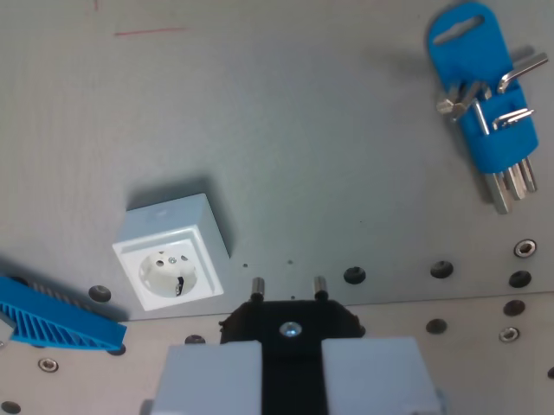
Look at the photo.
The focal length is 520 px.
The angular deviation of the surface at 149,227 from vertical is 1°.
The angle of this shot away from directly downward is 29°.
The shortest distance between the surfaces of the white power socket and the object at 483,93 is 16.8cm.
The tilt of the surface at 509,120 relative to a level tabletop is 20°.
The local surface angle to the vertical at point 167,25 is 90°.
